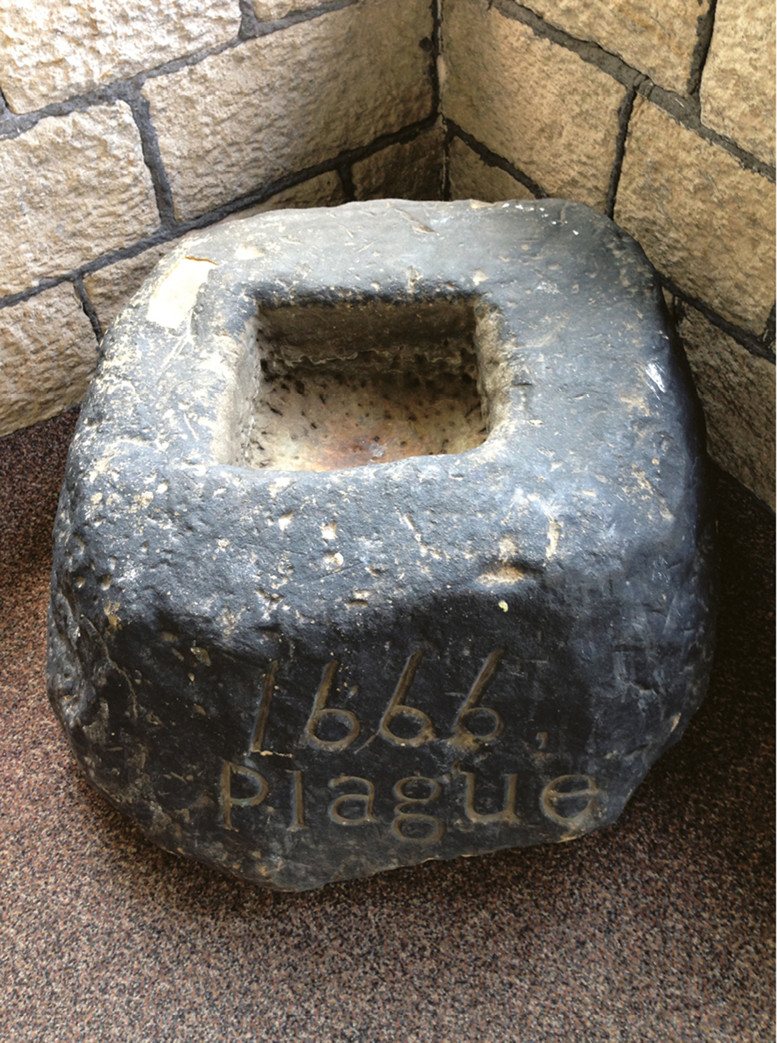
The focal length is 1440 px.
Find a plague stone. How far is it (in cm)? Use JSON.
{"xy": [382, 539], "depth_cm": 122.6}
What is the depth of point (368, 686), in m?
1.23
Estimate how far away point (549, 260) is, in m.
1.42
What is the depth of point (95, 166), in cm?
161.9
